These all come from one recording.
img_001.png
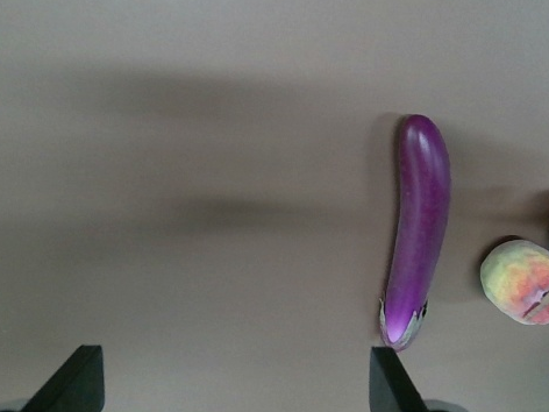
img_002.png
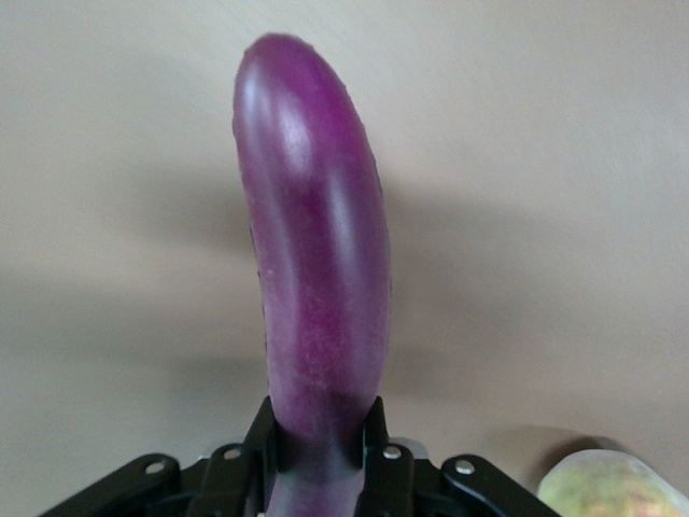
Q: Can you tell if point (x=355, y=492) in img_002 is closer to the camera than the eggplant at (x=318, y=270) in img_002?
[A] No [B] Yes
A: A
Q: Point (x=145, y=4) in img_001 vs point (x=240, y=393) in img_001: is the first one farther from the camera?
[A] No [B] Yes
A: A
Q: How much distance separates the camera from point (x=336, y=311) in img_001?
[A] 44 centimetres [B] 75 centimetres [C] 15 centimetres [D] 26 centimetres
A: A
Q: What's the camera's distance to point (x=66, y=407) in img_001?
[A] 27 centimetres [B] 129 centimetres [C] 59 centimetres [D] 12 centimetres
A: D
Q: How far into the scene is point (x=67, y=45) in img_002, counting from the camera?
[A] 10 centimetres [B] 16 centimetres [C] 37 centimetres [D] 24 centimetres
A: B
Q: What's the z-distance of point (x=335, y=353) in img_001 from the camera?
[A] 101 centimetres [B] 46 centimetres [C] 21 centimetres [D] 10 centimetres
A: B
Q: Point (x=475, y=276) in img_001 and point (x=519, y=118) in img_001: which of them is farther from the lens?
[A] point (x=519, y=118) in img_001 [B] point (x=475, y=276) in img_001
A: B
